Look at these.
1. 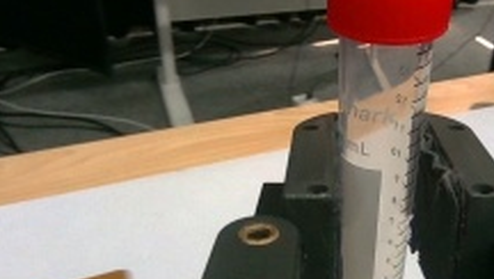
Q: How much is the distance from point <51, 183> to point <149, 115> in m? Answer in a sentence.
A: It comes to 1.292 metres.
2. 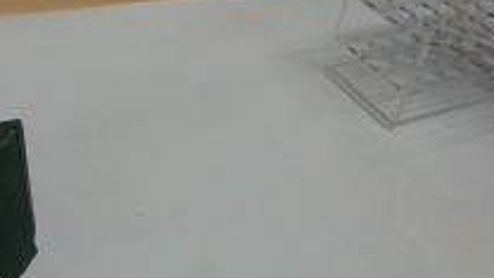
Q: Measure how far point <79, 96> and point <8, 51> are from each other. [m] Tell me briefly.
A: ~0.073 metres
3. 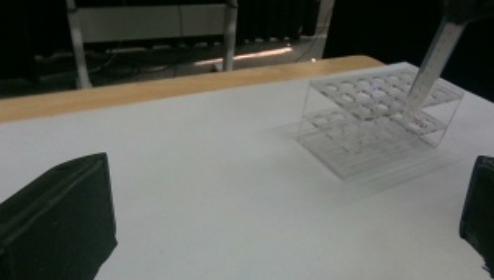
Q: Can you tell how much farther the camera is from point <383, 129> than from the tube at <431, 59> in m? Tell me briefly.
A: 0.166 metres farther.
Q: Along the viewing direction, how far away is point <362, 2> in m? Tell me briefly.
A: Looks like 1.386 metres.
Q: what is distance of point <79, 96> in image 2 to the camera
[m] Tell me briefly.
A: Somewhere near 0.334 metres.
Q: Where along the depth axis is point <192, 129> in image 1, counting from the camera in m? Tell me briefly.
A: Depth: 0.514 metres.
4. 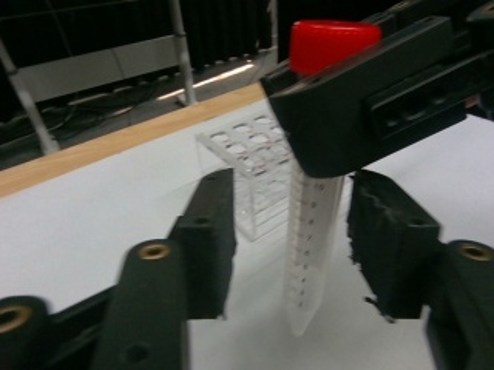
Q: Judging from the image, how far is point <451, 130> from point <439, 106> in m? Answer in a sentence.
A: It's about 0.411 metres.
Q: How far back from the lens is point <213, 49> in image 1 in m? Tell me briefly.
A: Roughly 2.125 metres.
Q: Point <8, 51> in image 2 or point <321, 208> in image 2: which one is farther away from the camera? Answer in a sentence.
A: Point <8, 51> in image 2 lies farther out.
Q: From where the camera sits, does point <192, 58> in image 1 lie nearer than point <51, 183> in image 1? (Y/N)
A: N
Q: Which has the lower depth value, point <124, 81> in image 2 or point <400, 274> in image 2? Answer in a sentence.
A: Point <400, 274> in image 2 sits closer.
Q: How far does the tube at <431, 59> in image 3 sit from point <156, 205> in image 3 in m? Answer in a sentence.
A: The distance is about 0.246 metres.
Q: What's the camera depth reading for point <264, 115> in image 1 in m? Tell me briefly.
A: 0.534 metres or so.
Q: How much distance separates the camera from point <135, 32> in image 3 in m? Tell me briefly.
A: Maybe 1.747 metres.
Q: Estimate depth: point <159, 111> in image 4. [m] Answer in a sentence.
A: I'd estimate 1.920 metres.
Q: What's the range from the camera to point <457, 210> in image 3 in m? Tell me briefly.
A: About 0.330 metres.
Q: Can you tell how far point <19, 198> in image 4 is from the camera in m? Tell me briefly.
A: 0.358 metres, roughly.
